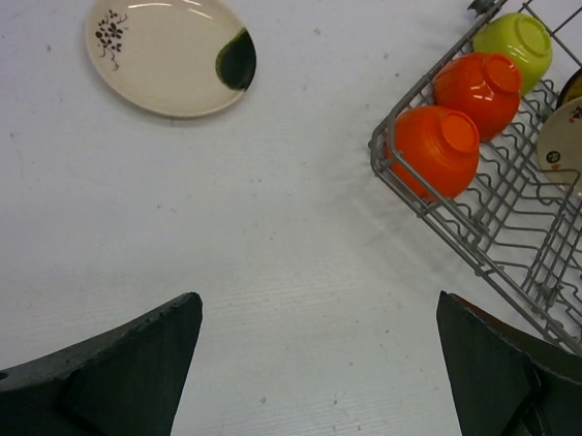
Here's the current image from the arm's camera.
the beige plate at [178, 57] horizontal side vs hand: left
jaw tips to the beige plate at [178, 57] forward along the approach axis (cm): 32.0
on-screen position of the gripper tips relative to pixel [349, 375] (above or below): above
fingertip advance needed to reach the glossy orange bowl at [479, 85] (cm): 36.0
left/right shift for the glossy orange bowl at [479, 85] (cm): 17.1 to the right
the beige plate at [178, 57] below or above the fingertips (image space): above
